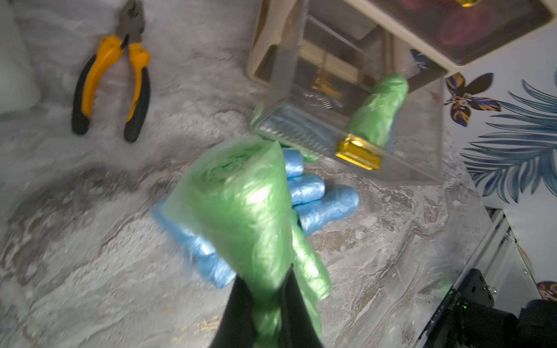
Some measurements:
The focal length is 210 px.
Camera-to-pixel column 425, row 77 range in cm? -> 26 centimetres
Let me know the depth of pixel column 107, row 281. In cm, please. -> 20 centimetres
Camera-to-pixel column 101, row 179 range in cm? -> 20 centimetres
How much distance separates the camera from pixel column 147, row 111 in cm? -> 23 centimetres
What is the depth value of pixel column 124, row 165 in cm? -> 21 centimetres
